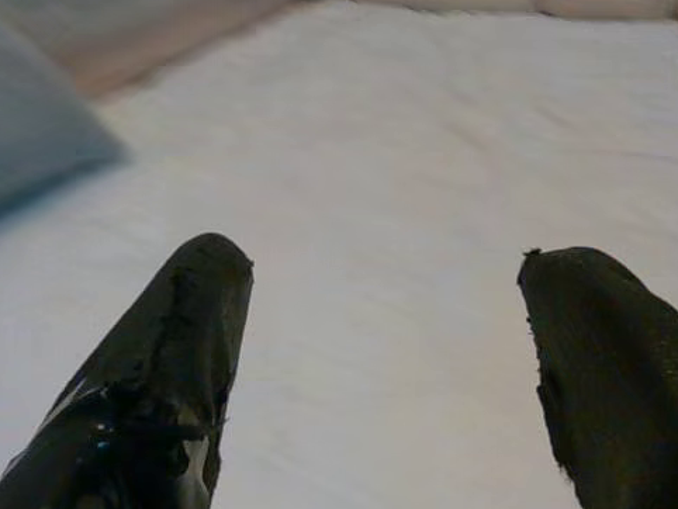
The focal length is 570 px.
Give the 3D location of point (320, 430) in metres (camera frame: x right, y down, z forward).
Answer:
(-0.010, 0.093, 0.309)

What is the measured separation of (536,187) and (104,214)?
0.374m

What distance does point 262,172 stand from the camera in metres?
0.533

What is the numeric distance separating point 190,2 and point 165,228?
518mm

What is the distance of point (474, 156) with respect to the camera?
55.3 centimetres

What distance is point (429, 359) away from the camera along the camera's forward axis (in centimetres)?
34.7

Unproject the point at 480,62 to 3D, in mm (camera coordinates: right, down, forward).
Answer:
(197, -268, 781)

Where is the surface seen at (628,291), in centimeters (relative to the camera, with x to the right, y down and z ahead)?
(4.0, 0.5, 7.8)

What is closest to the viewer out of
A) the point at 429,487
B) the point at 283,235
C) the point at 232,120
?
the point at 429,487

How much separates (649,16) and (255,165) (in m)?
0.750

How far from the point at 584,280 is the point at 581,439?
0.073ft

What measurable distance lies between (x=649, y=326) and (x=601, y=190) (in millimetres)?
479

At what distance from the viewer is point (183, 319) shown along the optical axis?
7.4 cm

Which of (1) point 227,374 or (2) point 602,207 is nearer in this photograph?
(1) point 227,374

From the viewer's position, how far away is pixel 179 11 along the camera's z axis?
32.12 inches

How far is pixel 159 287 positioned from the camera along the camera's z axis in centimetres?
8.2

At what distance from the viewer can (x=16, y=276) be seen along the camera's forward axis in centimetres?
41.6

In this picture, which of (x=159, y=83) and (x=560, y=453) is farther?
(x=159, y=83)

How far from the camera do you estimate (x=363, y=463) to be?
0.964 ft

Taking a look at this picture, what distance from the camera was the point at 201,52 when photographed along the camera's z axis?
2.722 feet

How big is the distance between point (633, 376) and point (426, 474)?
0.786ft

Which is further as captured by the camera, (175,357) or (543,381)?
(543,381)

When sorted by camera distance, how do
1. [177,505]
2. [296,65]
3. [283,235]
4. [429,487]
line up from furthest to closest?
[296,65] > [283,235] > [429,487] > [177,505]
